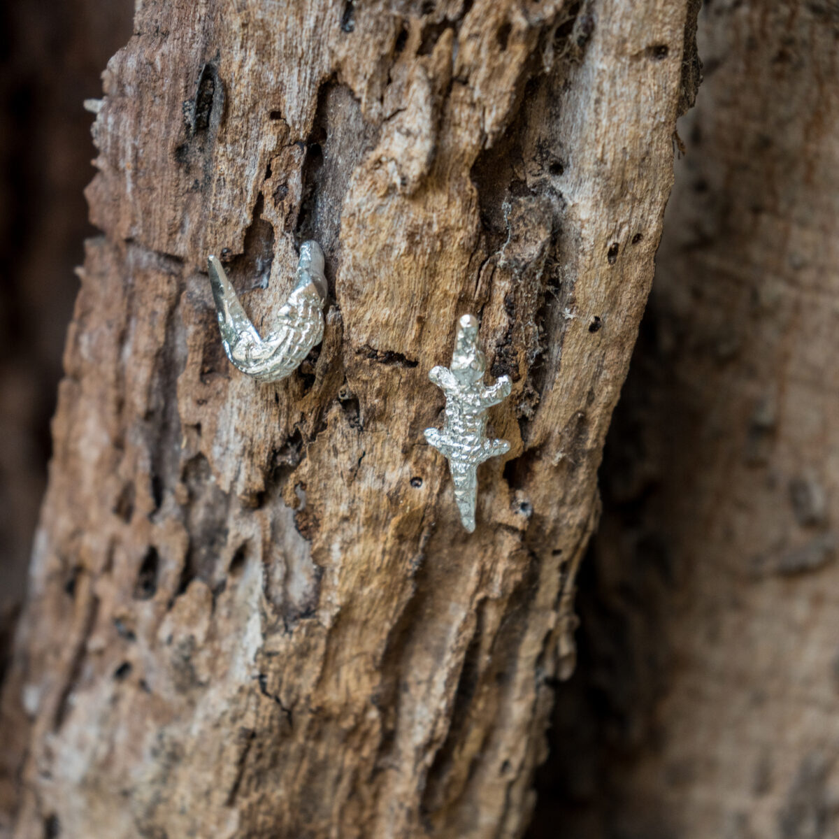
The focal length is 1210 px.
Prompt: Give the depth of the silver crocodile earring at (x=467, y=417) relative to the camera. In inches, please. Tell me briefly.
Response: It's about 3.5 inches away.

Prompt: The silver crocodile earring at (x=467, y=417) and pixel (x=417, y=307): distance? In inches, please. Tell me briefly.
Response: Around 0.4 inches.

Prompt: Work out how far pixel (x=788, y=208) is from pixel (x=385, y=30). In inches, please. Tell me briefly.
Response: Best guess: 1.9 inches.

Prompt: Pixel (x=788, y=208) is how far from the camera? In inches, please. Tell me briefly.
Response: Estimated at 4.6 inches.

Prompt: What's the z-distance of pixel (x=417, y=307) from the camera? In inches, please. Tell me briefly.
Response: 3.6 inches, roughly.

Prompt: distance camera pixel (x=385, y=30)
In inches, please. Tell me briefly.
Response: That's 3.4 inches.

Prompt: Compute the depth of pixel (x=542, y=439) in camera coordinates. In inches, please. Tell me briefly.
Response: Its depth is about 3.8 inches.

